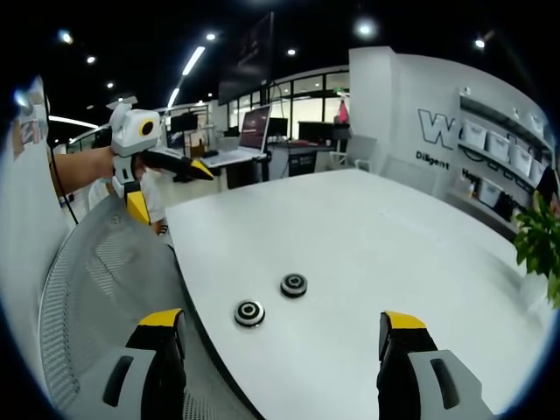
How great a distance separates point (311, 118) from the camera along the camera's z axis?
3.303 m

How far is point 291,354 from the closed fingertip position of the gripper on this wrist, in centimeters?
12.7

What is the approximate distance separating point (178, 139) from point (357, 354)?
155.97 inches

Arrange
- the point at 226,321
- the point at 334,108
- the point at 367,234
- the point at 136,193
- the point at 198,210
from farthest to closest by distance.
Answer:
the point at 334,108, the point at 198,210, the point at 367,234, the point at 226,321, the point at 136,193

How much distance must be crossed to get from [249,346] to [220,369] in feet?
0.193

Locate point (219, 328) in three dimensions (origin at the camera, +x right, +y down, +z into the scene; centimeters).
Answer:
(-8.9, 15.1, 21.9)

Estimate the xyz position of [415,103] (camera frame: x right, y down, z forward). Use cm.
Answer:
(171.3, -152.4, 155.3)

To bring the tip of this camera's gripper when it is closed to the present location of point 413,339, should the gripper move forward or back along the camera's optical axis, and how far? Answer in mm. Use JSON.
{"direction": "back", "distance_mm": 67}

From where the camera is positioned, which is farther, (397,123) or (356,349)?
(397,123)

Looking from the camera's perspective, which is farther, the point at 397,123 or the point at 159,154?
the point at 397,123

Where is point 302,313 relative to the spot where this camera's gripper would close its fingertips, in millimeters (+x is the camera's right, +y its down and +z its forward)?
(26, 75, 126)

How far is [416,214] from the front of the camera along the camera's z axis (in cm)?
57.9

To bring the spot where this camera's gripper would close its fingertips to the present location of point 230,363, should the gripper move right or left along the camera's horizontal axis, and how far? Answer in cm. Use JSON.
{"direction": "left", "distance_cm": 6.8}

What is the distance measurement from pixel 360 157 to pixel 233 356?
2.565 metres

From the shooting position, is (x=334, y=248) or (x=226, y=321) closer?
(x=226, y=321)

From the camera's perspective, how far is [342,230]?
0.465m

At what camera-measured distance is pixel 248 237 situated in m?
0.424

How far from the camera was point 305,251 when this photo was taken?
385 millimetres

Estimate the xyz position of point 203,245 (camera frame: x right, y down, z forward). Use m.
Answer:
(-0.177, 0.053, 0.388)

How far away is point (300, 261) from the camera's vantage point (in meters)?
0.357

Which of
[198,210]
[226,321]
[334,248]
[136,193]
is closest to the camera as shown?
[136,193]

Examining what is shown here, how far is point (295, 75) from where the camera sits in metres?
2.885

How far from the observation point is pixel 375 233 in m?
0.456

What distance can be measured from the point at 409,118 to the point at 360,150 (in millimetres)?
874

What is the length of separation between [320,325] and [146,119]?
393 mm

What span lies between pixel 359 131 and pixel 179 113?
449.6 cm

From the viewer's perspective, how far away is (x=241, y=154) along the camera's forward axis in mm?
842
